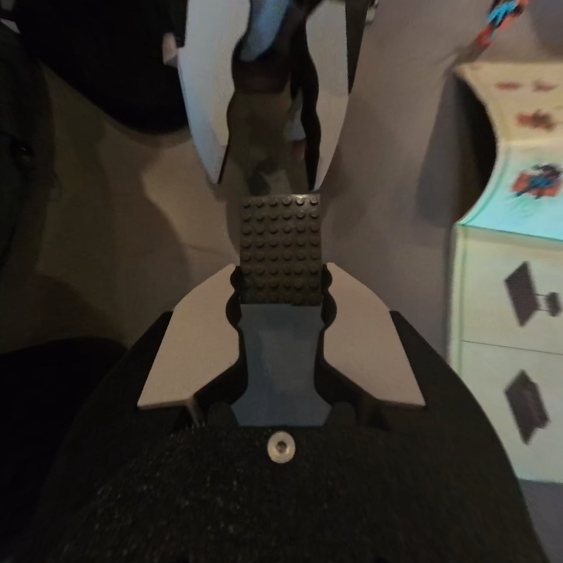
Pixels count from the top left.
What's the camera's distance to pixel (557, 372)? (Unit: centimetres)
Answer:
Around 19.6 cm.
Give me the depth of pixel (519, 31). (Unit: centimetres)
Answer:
Around 24.8 cm.
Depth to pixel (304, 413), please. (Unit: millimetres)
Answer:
Around 185 mm.
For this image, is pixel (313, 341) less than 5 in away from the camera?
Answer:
Nope.
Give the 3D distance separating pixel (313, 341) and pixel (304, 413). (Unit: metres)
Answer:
Around 0.055 m.
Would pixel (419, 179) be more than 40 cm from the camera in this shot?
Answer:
Nope.
